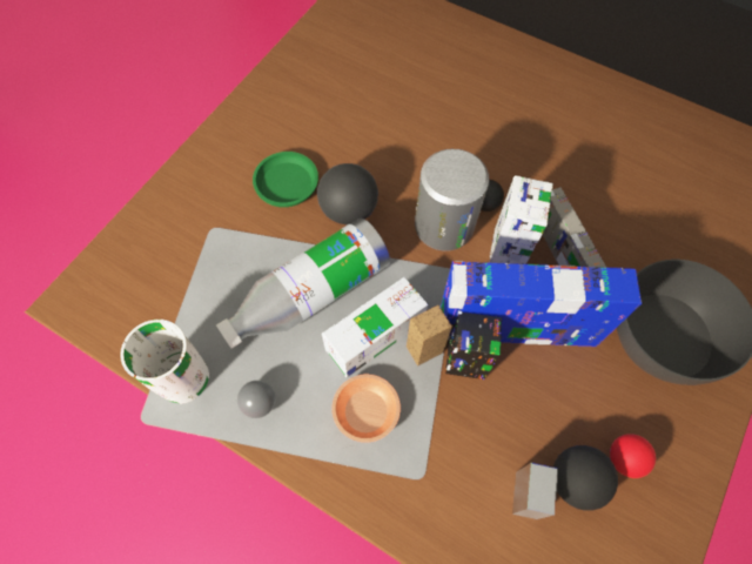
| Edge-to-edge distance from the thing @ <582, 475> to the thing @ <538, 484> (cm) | 0.5 |
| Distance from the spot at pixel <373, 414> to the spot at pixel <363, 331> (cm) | 9.1 |
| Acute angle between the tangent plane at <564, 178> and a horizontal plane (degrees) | 0 |
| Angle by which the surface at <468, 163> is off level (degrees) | 0 |
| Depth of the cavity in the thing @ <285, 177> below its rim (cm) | 1.1 |
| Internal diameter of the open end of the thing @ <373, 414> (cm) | 6.4 |
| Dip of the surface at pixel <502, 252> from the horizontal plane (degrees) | 90 |
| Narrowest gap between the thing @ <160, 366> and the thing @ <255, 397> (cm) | 4.2 |
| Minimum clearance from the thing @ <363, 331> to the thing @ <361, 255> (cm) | 3.2 |
